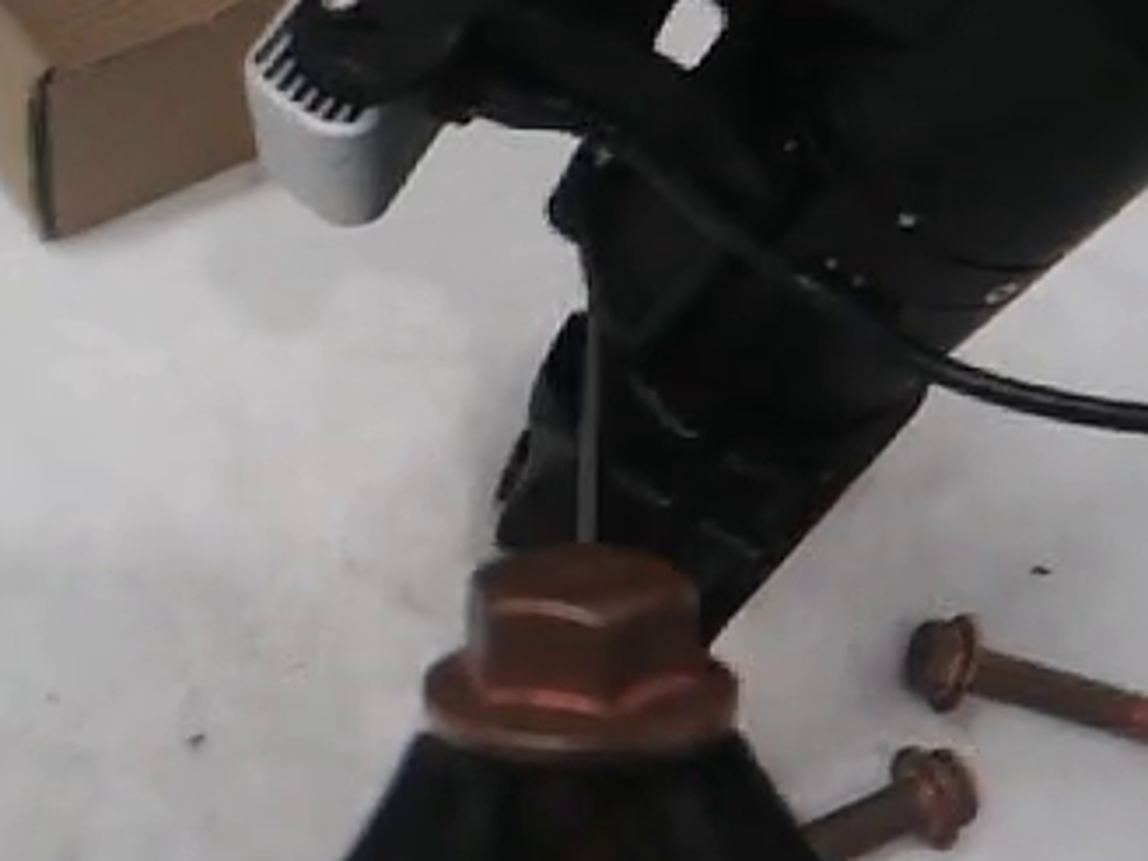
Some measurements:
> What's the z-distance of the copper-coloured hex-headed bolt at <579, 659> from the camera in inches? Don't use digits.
Four inches
